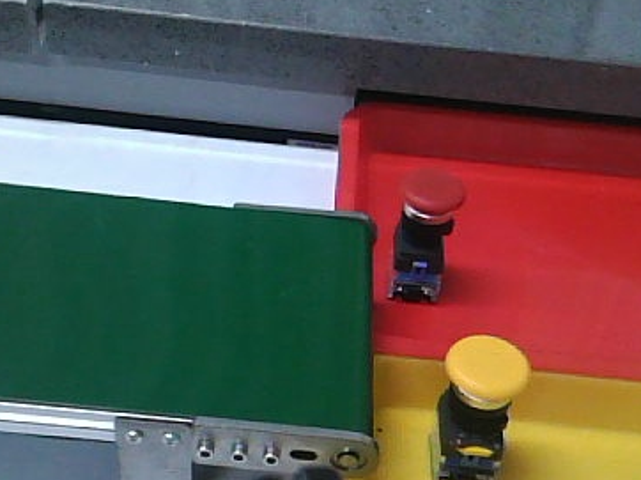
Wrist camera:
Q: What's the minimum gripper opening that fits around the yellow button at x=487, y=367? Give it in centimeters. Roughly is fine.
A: 4 centimeters
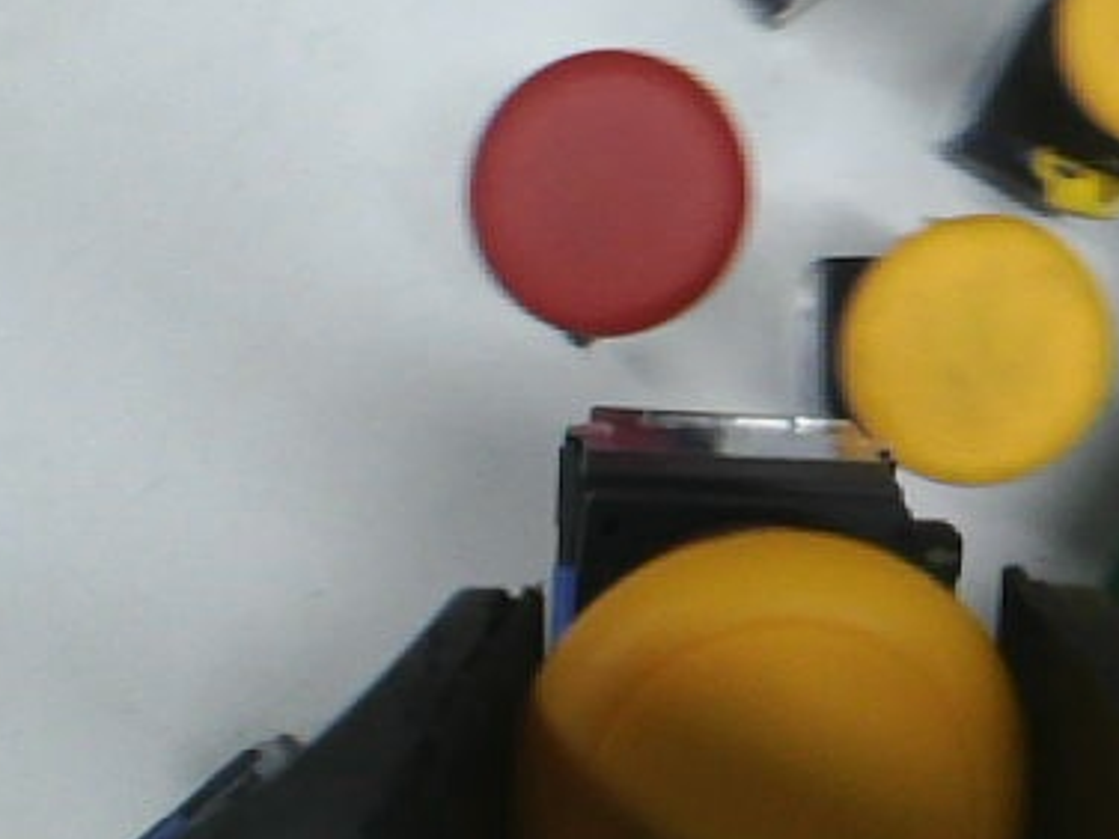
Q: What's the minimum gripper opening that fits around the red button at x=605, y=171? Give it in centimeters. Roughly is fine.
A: 4 centimeters
